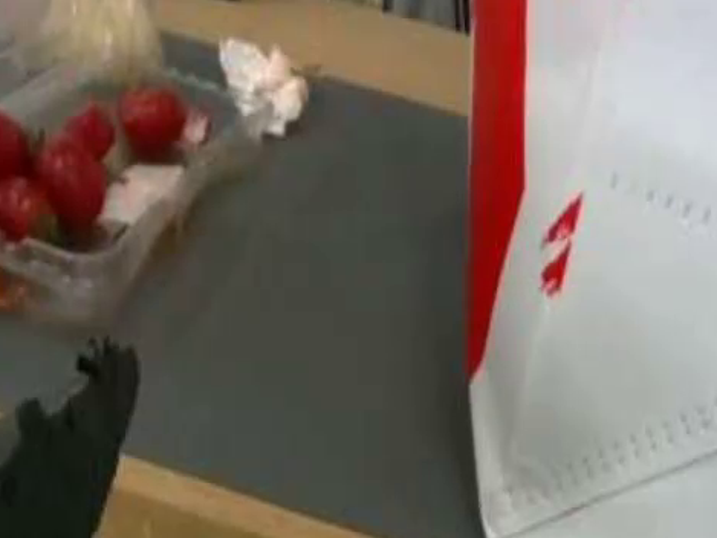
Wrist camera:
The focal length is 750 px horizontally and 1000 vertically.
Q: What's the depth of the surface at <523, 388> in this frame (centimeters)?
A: roughly 22.7 cm
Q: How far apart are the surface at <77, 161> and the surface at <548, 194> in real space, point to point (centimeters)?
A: roughly 20.6 cm
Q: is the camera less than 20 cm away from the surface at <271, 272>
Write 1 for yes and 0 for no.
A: 0
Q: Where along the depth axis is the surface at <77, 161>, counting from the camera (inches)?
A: roughly 12.8 in
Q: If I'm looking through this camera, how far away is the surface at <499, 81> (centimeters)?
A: roughly 24.2 cm
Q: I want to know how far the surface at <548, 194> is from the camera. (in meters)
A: roughly 0.217 m
